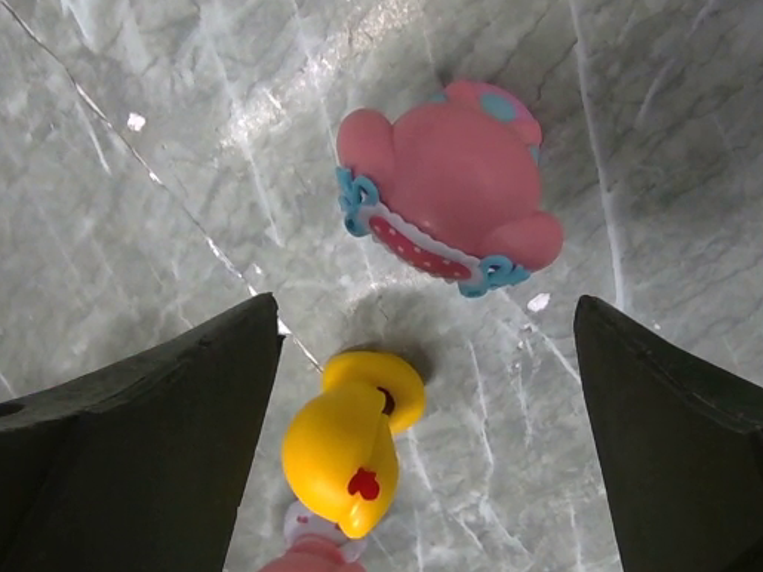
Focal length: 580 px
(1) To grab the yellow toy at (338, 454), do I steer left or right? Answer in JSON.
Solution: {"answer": "left"}
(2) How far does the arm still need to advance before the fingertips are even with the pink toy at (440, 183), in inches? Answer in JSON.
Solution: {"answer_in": 0.2}
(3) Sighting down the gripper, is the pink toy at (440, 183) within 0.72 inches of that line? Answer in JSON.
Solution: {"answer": false}
